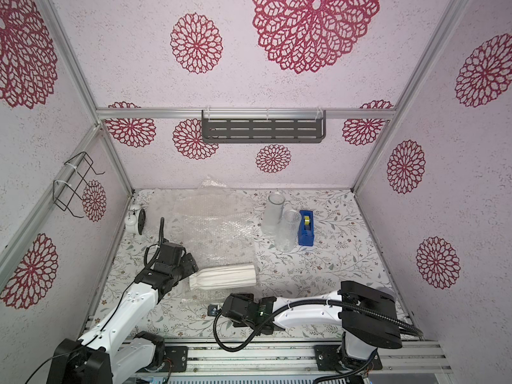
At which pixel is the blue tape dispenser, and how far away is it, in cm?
(306, 236), 98.1 cm
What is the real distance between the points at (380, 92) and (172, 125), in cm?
82.9
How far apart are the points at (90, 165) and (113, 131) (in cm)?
22.9
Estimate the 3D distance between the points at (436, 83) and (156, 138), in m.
1.046
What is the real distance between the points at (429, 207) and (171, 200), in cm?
105.7
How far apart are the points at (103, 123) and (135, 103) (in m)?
0.162
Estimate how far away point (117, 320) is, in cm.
47.8
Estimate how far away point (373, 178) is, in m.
1.155
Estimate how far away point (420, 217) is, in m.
0.865
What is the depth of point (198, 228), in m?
1.048
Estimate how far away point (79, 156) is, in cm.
82.8
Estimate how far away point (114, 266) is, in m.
0.966
